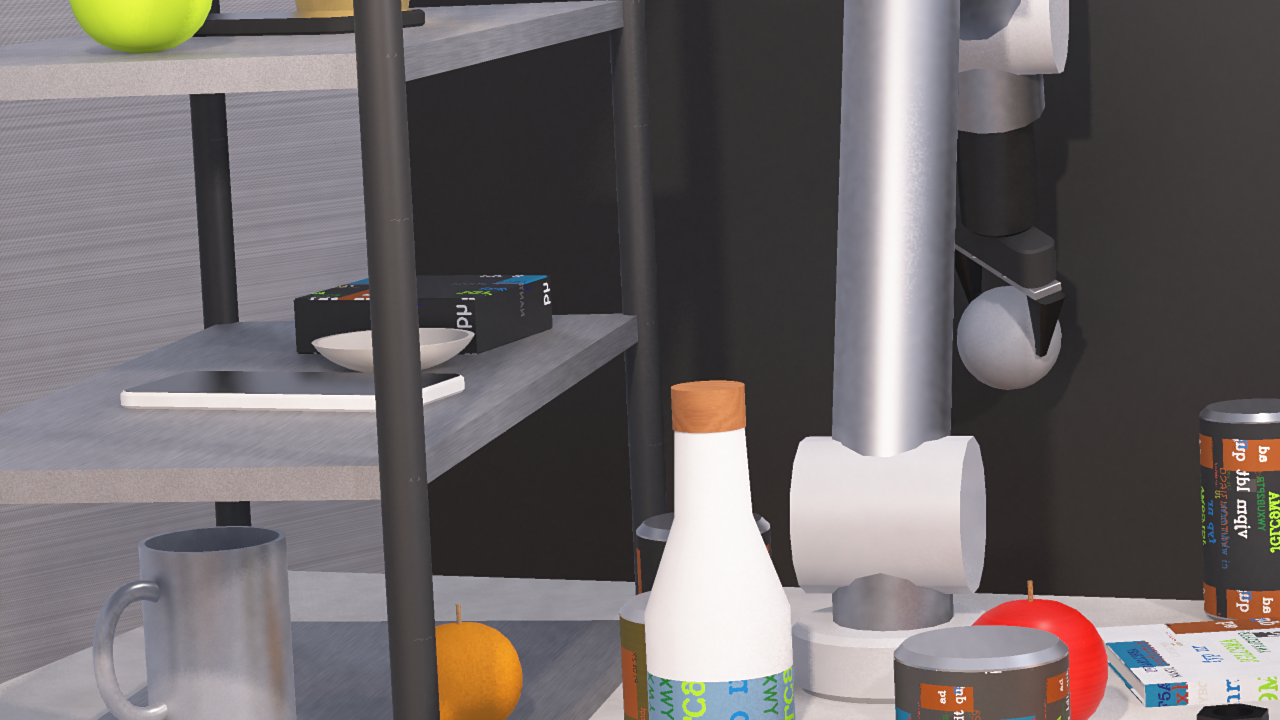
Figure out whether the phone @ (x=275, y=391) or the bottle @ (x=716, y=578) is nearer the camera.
The bottle
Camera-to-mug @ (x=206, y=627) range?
Approximately 180 centimeters
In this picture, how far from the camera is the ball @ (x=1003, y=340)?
Approximately 234 centimeters
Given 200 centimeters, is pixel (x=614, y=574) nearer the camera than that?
No
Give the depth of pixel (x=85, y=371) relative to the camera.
Approximately 431 centimeters
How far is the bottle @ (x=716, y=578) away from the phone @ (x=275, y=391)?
Approximately 36 centimeters
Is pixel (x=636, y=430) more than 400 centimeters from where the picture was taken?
No
